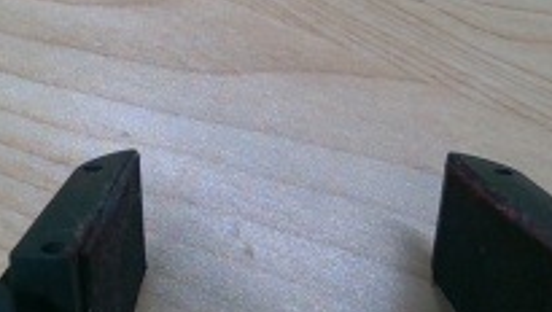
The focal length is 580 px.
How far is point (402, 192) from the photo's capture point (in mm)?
116

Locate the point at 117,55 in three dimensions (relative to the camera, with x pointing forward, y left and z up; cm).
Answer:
(13.0, 3.6, 2.3)

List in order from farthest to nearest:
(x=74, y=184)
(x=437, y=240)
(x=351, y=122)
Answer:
(x=351, y=122) → (x=437, y=240) → (x=74, y=184)

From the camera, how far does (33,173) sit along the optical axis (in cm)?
11.3

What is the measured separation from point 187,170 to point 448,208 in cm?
5.1

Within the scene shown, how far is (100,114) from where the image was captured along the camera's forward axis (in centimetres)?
12.1

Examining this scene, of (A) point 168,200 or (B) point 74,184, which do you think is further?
(A) point 168,200

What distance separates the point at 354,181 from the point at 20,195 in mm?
66

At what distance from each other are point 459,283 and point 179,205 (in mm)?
52

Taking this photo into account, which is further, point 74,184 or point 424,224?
point 424,224

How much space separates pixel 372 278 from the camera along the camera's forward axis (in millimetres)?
106

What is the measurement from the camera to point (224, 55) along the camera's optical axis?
0.132 meters

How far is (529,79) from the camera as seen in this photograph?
0.437ft

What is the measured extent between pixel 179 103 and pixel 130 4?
0.032m

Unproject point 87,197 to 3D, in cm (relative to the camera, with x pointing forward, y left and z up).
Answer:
(7.4, 2.4, -0.5)

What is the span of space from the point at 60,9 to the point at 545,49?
0.372ft

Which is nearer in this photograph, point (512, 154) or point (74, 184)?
point (74, 184)

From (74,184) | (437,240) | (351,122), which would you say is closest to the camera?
(74,184)

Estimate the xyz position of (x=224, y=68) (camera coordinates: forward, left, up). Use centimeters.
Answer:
(12.9, 1.2, 1.9)

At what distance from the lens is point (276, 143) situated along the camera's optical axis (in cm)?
12.0

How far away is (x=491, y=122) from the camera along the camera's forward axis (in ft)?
0.414

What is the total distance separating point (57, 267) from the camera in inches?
2.39

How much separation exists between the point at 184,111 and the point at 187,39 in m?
0.020
